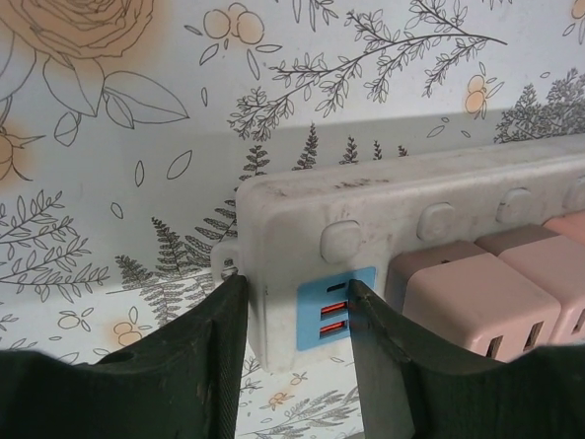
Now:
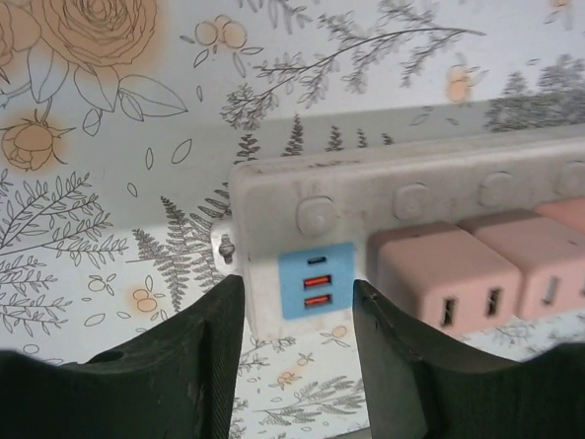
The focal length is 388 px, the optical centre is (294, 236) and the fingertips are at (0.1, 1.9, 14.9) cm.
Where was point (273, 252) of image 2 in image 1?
[292, 283]
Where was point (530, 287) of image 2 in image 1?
[565, 317]
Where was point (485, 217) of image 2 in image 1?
[502, 234]
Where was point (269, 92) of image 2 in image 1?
[285, 97]
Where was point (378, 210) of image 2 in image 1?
[403, 232]
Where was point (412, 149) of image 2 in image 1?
[435, 164]
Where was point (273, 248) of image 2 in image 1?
[293, 278]
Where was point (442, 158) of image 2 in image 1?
[469, 176]
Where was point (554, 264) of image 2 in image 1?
out of view
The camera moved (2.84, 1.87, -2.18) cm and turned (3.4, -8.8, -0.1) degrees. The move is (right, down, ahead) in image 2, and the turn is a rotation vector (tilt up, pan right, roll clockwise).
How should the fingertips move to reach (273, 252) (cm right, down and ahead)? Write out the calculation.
Same point in image 1: (292, 283)
Lens distortion: small
Corrected for the turn = (292, 283) rotated by (-3.4, 8.8, 0.1) degrees = (352, 307)
Shift in x = 352 - 273 = 79 px
Pixels from centre = 352 - 294 = 58 px
Depth = (focal length * move right - pixels from centre * move ahead) / shift = (388 * 2.84 - 58 * (-2.18)) / 79 = (1101.92 - (-126.44)) / 79 = 1228.36 / 79 = 15.5 cm
Right of the camera = (x - centre x) * depth / focal length = (273 - 294) * 15.5 / 388 = -0.8 cm
Down from the camera = (y - centre y) * depth / focal length = (252 - 236) * 15.5 / 388 = 0.6 cm
Offset = (right, down, depth) - fingertips = (-0.8, 0.6, 15.5) - (0.1, 1.9, 14.9) = (-0.9, -1.3, 0.6) cm
Between the fingers? maybe
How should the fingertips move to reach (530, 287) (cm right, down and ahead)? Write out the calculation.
Same point in image 1: (565, 317)
Lens distortion: small
Corrected for the turn = (565, 317) rotated by (-3.4, 8.8, 0.1) degrees = (671, 355)
Shift in x = 671 - 530 = 141 px
Pixels from centre = 671 - 294 = 377 px
Depth = (focal length * move right - pixels from centre * move ahead) / shift = (388 * 2.84 - 377 * (-2.18)) / 141 = (1101.92 - (-821.86)) / 141 = 1923.78 / 141 = 13.6 cm
Right of the camera = (x - centre x) * depth / focal length = (530 - 294) * 13.6 / 388 = 8.3 cm
Down from the camera = (y - centre y) * depth / focal length = (287 - 236) * 13.6 / 388 = 1.8 cm
Offset = (right, down, depth) - fingertips = (8.3, 1.8, 13.6) - (0.1, 1.9, 14.9) = (8.2, -0.1, -1.3) cm
Between the fingers? no
